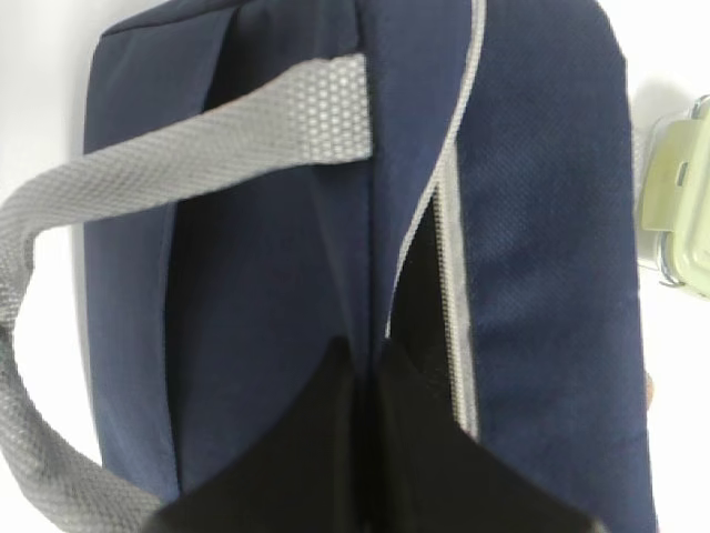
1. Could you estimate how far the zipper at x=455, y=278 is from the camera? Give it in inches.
~4.7 inches
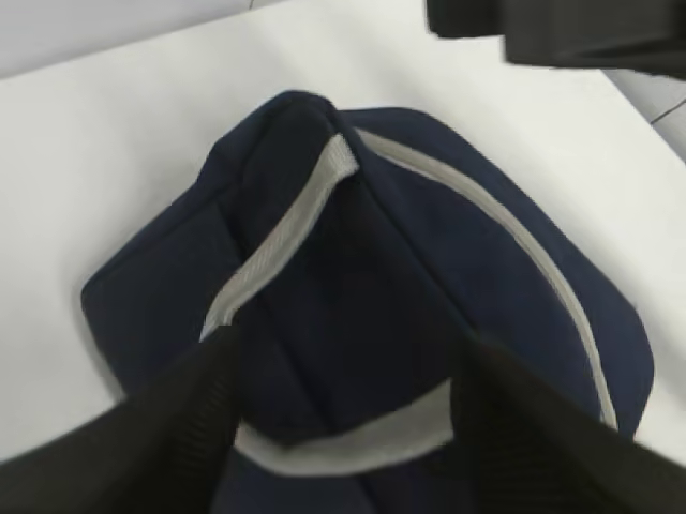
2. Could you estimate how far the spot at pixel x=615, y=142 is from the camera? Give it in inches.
~24.7 inches
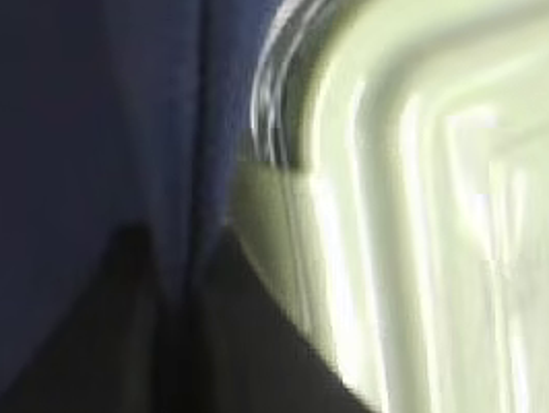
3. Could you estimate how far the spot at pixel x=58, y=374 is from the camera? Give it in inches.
~3.3 inches
